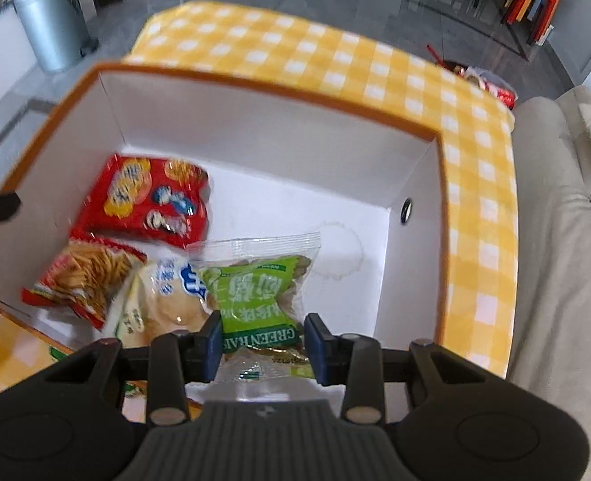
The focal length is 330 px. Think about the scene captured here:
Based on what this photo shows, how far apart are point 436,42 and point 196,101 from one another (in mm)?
1613

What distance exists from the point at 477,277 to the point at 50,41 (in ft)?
4.785

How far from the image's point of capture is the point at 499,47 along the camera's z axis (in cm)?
151.6

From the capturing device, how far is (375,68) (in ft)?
1.439

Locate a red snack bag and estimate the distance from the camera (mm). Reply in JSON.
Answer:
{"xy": [147, 197], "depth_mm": 271}

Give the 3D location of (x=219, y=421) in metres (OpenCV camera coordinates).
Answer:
(-0.013, 0.032, 0.051)

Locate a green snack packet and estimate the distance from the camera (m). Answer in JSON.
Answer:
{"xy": [258, 298], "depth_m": 0.143}

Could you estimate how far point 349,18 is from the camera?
4.319 feet

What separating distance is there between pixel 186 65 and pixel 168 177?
0.220m

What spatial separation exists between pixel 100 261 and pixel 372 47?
1.604ft

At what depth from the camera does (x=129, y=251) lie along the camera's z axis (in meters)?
0.249

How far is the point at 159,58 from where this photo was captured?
400 millimetres

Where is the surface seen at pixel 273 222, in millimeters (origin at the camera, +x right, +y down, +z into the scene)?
(-20, -17, 306)

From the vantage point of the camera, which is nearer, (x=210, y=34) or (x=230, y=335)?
(x=230, y=335)

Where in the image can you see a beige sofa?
(561, 253)

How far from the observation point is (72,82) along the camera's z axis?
0.935 m

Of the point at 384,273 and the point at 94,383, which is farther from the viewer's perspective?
the point at 384,273

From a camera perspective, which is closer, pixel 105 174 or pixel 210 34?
pixel 105 174

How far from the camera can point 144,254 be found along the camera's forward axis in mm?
257

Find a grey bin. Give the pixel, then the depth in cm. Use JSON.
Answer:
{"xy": [49, 26], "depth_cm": 77.7}

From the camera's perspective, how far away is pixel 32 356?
0.217 metres
